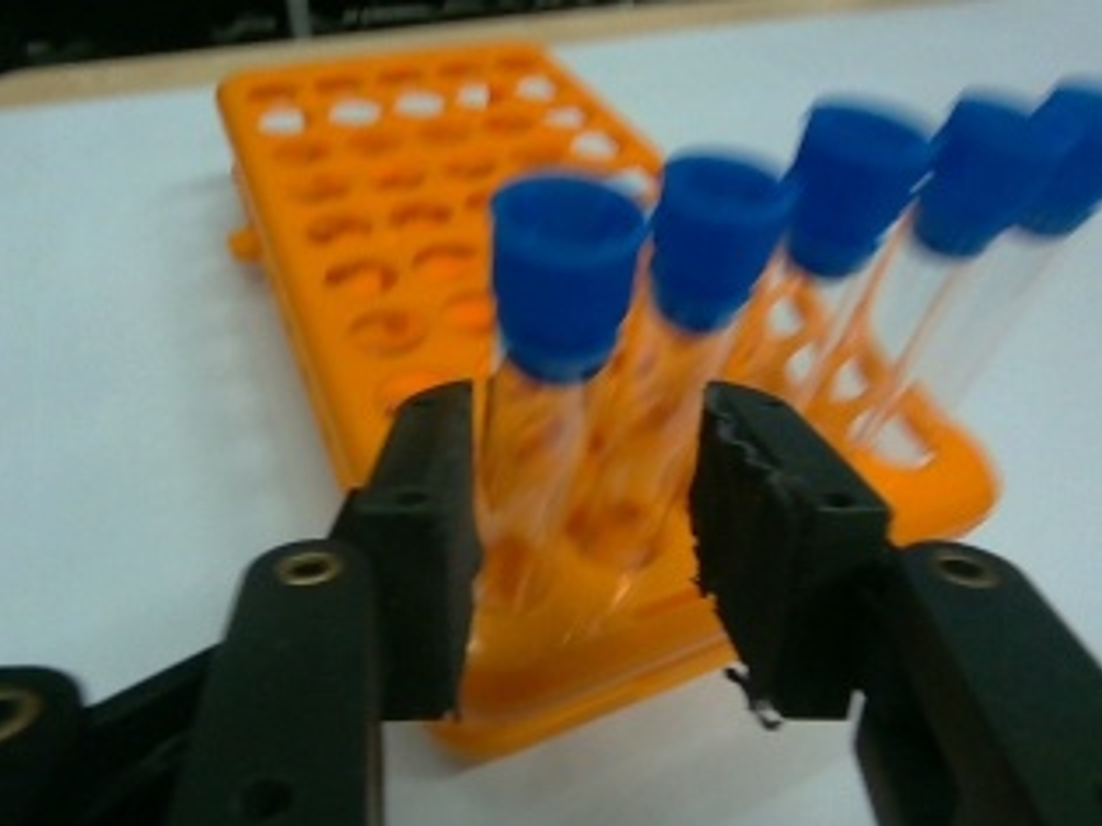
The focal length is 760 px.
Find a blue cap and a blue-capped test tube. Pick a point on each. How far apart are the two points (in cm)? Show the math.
Blue cap: at (722, 218), depth ≈ 8.6 cm
Blue-capped test tube: at (564, 222), depth ≈ 8.7 cm
Gap across the image ≈ 1.8 cm
Depth gap = 8.7 − 8.6 = 0.1 cm
Total distance = √(gap across the image² + depth gap²) = √(1.8² + 0.1²) = 1.8 cm
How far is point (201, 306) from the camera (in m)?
0.253
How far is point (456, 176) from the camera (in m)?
0.237
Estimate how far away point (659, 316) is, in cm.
10.1
